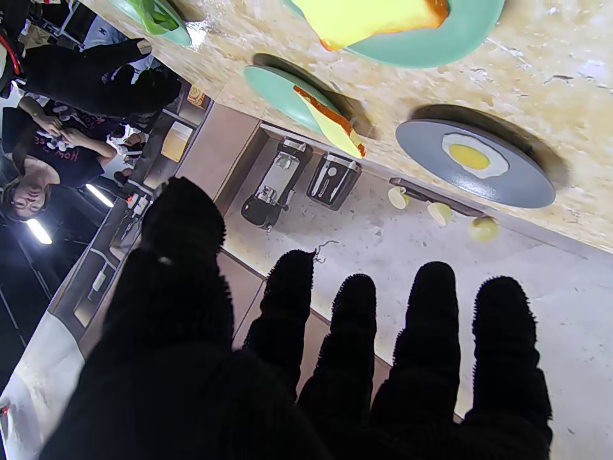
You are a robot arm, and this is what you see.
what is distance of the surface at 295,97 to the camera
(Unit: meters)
0.512
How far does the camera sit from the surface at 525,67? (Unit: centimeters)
22.6
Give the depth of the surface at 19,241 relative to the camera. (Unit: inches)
148.3
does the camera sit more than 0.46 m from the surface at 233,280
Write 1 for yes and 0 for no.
1
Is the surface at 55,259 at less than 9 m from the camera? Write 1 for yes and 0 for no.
1
